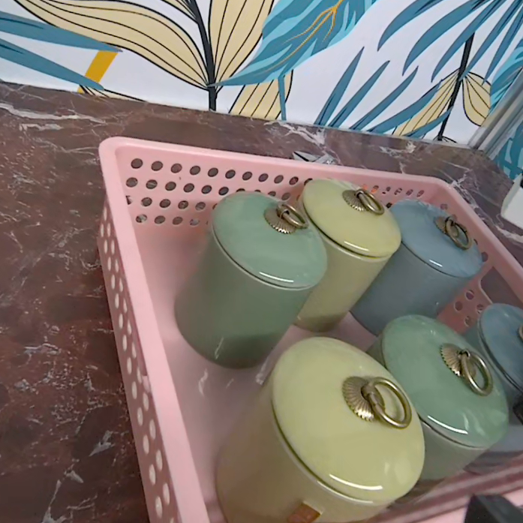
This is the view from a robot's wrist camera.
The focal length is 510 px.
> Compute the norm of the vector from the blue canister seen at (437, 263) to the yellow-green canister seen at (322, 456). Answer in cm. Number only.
20.4
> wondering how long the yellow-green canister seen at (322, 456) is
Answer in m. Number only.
0.114
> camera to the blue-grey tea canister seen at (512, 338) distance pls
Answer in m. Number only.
0.327
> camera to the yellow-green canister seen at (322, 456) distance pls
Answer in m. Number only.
0.219
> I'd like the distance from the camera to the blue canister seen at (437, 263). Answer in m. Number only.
0.372
